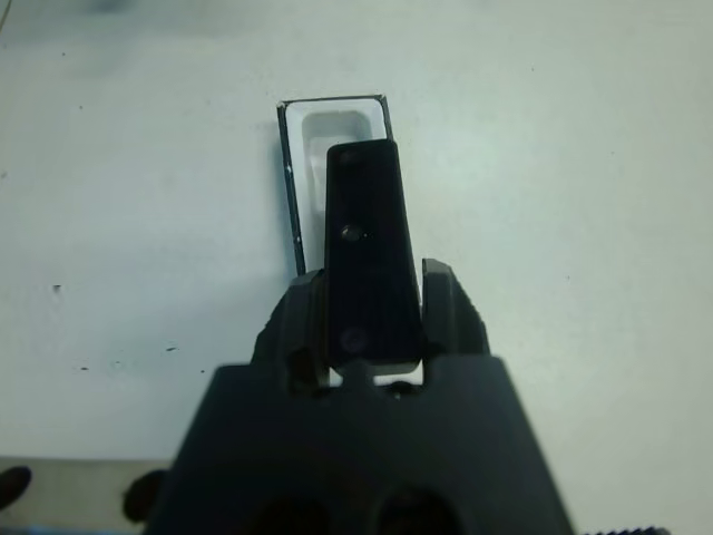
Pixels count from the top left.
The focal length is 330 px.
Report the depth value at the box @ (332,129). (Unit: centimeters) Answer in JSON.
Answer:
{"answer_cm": 15.1}
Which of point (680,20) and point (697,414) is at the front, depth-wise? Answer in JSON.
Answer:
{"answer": "point (697,414)"}
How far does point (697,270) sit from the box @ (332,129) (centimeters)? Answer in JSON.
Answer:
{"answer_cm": 21.1}
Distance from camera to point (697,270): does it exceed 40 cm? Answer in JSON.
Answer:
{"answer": false}
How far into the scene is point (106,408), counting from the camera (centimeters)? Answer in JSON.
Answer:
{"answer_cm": 14.4}
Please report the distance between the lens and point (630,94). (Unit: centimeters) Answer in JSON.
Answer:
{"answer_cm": 19.0}
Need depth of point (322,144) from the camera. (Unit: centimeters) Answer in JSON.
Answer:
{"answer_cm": 15.0}
